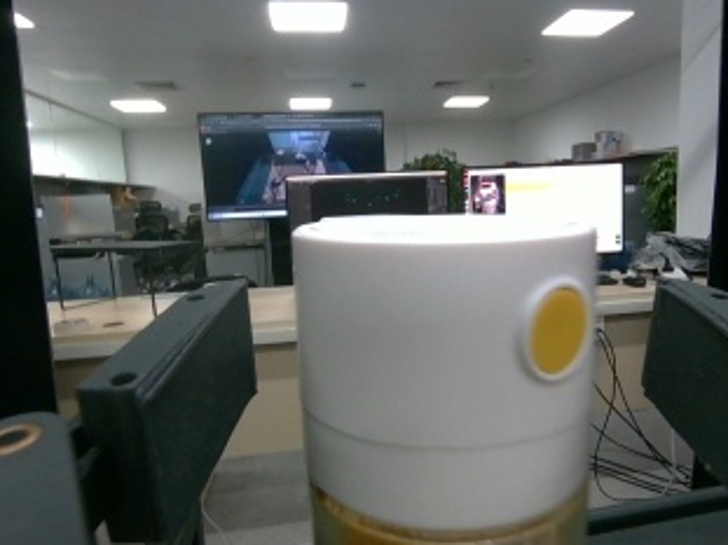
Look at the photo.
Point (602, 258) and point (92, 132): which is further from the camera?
Point (92, 132) is the farther one.

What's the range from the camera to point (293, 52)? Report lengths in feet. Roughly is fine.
14ft from the camera.

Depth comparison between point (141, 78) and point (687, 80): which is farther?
That would be point (141, 78).

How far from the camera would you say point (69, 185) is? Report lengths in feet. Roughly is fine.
15ft, roughly.

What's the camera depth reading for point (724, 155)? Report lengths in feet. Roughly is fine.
Maybe 3ft.

